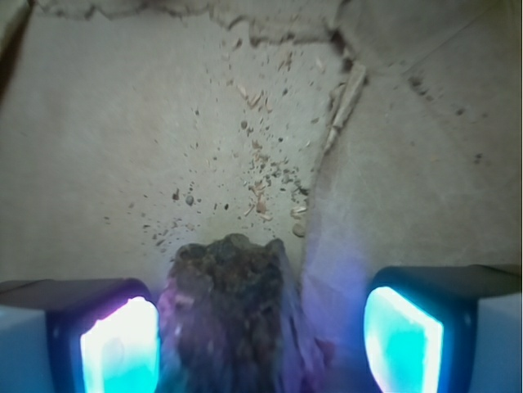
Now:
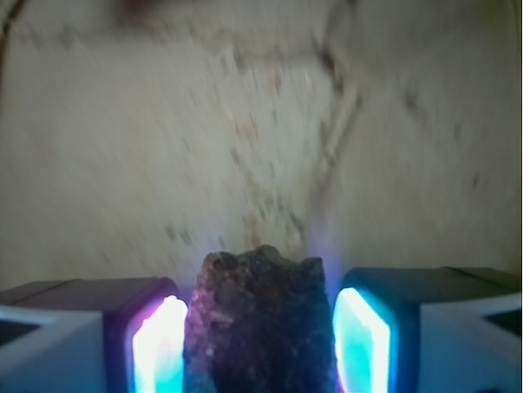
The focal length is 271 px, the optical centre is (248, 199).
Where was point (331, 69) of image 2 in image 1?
[341, 50]
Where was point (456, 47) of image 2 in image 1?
[457, 37]
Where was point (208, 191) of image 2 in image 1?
[220, 159]
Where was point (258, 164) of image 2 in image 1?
[268, 136]
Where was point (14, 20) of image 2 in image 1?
out of view
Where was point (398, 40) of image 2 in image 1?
[403, 29]
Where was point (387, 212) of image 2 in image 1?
[391, 187]
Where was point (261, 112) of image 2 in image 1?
[273, 90]
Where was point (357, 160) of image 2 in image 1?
[363, 136]
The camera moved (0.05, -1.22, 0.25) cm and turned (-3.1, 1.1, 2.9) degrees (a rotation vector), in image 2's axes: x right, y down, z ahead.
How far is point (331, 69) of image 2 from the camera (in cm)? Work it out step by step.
Same point in image 1: (341, 50)
Lens distortion: small
With the camera's turn undone = (341, 50) rotated by (3.1, -1.1, -2.9) degrees = (330, 27)
Parallax in y = 27 - 69 = -42 px
Pixels from centre = 27 - 199 = -172 px
Depth = (focal length * move down - pixels from centre * move ahead) / parallax = (271 * (-1.22) - (-172) * 0.25) / (-42) = (-330.62 - (-43)) / (-42) = -287.62 / (-42) = 6.8 cm
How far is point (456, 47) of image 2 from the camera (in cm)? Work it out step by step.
Same point in image 1: (457, 37)
Lens distortion: too large to triangulate
Depth by eye ~ 6.6 cm
